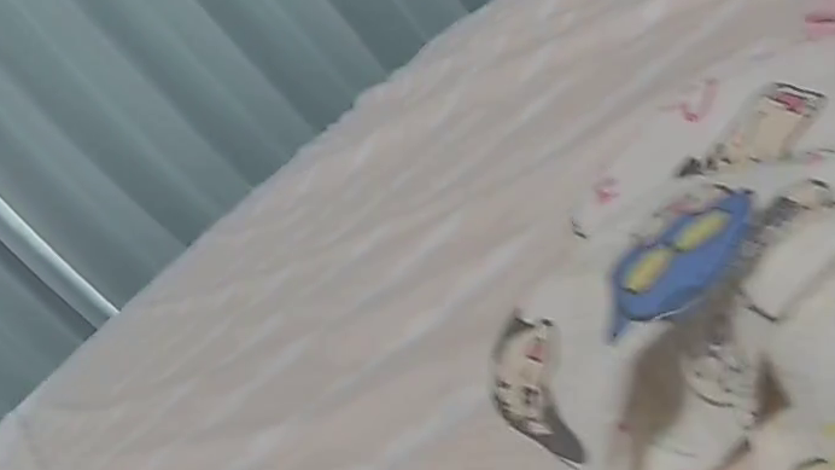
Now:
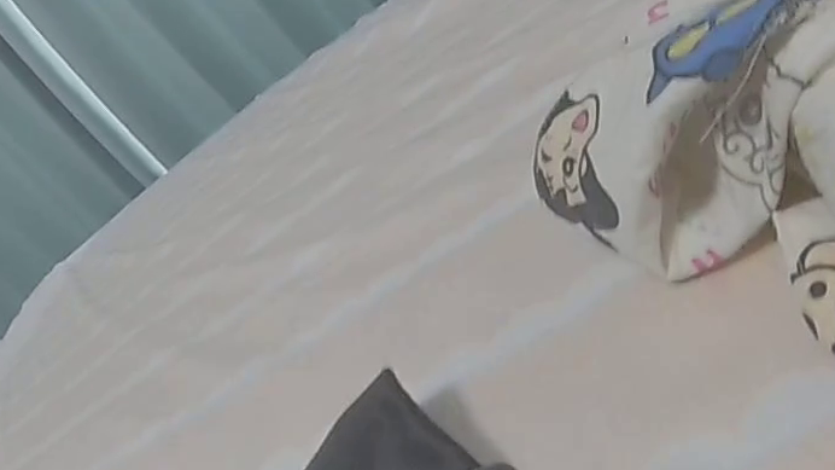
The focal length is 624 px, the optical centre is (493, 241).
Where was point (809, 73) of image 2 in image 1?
[782, 307]
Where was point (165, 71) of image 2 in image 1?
[109, 208]
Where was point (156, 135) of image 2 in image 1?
[102, 273]
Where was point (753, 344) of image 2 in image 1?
out of view
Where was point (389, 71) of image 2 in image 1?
[333, 217]
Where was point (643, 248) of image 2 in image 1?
out of view
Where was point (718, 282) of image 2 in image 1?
out of view
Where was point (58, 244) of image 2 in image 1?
[9, 387]
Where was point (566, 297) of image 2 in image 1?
out of view
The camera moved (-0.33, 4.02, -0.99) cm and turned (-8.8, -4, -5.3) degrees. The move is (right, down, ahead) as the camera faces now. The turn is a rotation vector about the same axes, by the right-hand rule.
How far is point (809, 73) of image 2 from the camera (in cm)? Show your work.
Match in image 1: (782, 307)
Lens distortion: too large to triangulate
Estimated depth ≈ 13.2 cm
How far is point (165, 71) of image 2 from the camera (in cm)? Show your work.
Match in image 1: (109, 208)
Lens distortion: too large to triangulate
Estimated depth ≈ 128.4 cm
